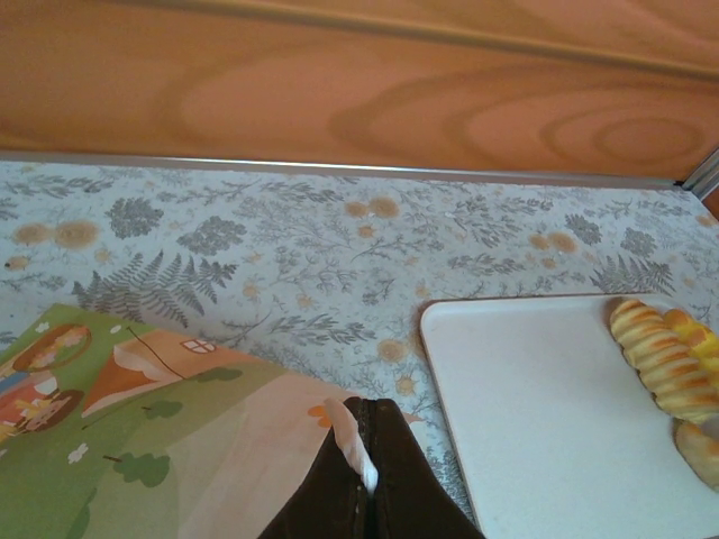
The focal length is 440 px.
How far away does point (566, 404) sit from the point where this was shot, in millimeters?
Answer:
452mm
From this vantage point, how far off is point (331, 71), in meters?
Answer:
0.537m
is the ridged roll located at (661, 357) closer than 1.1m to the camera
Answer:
yes
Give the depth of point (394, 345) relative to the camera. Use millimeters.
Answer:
455mm
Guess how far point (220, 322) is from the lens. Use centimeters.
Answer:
43.0cm
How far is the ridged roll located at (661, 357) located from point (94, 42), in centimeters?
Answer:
69.3cm
